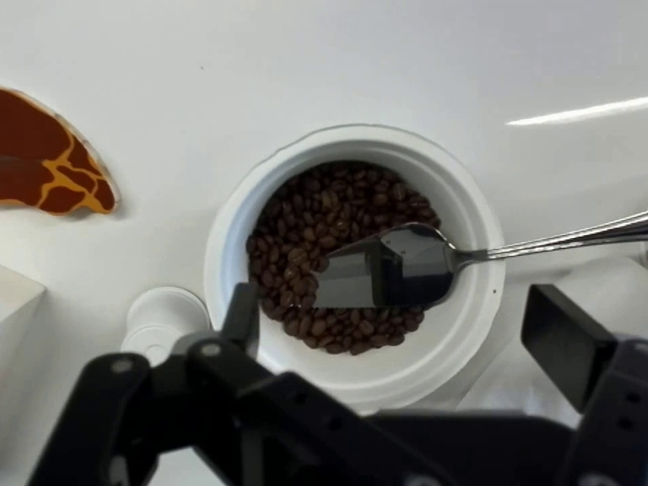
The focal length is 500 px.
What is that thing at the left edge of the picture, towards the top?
It is a flat, reddish-brown piece with orange-yellow lines that looks like a toy cut of meat.

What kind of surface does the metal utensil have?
Smooth, shiny and reflective

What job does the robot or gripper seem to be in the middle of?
Possibly scooping coffee beans

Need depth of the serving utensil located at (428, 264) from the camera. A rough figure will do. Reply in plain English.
Its depth is about 27 centimeters.

